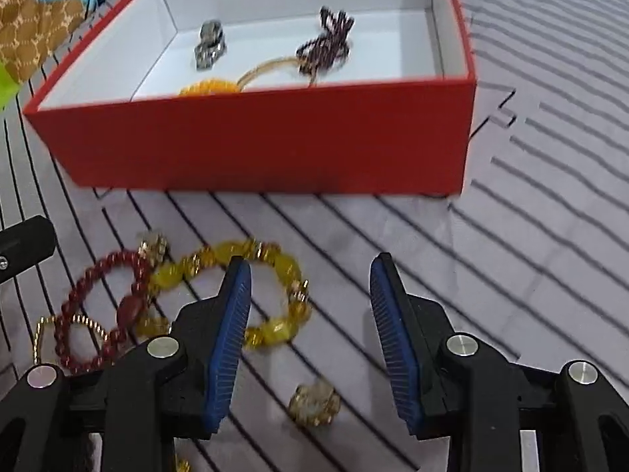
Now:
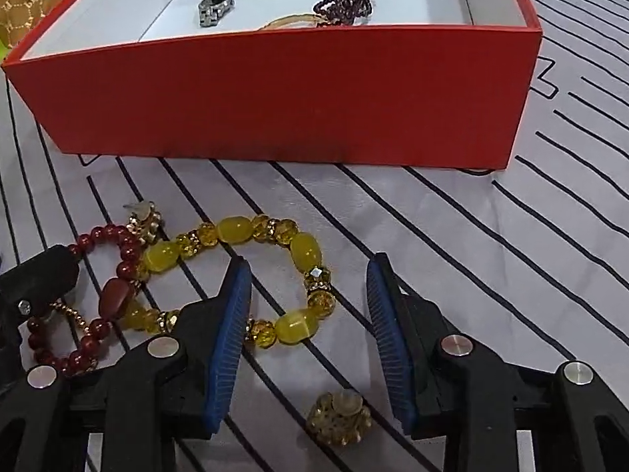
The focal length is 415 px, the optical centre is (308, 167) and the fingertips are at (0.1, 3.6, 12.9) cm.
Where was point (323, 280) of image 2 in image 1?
[301, 292]
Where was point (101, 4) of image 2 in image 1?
[107, 51]
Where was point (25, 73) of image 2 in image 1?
[43, 119]
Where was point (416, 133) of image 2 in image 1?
[383, 166]
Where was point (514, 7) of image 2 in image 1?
[461, 60]
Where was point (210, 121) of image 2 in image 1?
[206, 160]
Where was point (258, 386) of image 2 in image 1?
[249, 380]
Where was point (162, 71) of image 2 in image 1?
[163, 121]
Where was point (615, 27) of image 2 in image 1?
[578, 51]
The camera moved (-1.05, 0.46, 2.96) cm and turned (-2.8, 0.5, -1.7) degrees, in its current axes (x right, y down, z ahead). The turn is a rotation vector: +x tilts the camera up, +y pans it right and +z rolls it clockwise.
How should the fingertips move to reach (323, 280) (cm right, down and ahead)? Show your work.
Same point in image 1: (301, 292)
Lens distortion: small
Corrected for the turn = (301, 292) rotated by (2.8, -0.5, 1.7) degrees = (294, 270)
Shift in x = 294 - 323 = -29 px
Pixels from centre = 294 - 308 = -14 px
Depth = (focal length * move right - pixels from centre * move ahead) / shift = (415 * (-1.05) - (-14) * 2.96) / (-29) = (-435.75 - (-41.44)) / (-29) = -394.31 / (-29) = 13.6 cm
Right of the camera = (x - centre x) * depth / focal length = (323 - 308) * 13.6 / 415 = 0.5 cm
Down from the camera = (y - centre y) * depth / focal length = (280 - 167) * 13.6 / 415 = 3.7 cm
Offset = (right, down, depth) - fingertips = (0.5, 3.7, 13.6) - (0.1, 3.6, 12.9) = (0.4, 0.1, 0.7) cm
Between the fingers? maybe
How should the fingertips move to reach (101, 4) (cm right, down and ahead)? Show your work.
Same point in image 1: (107, 51)
Lens distortion: too large to triangulate
Depth by eye ≈ 22.4 cm
Right of the camera ≈ -13.1 cm
Down from the camera ≈ -10.3 cm
Offset = (right, down, depth) - fingertips = (-13.1, -10.3, 22.4) - (0.1, 3.6, 12.9) = (-13.2, -13.9, 9.5) cm
Between the fingers? no
